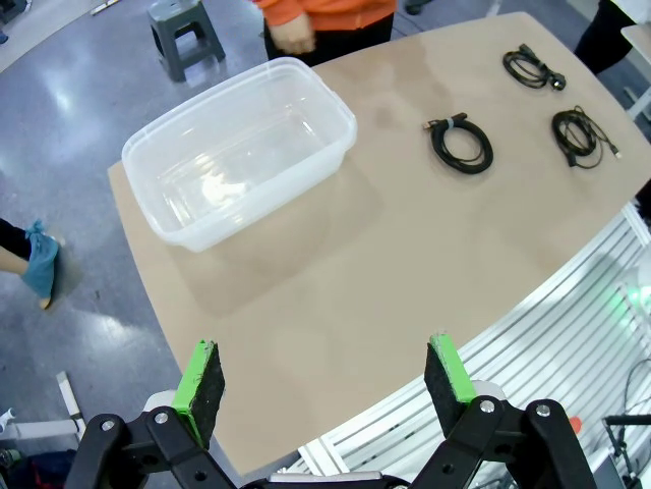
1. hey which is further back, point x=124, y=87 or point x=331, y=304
point x=124, y=87
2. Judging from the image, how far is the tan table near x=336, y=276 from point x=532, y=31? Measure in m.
0.91
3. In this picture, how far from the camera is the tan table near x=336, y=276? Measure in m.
0.56
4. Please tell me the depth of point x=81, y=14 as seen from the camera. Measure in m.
2.16
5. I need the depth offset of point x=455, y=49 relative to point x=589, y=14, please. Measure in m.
-1.42
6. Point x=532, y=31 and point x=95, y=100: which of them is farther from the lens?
point x=95, y=100
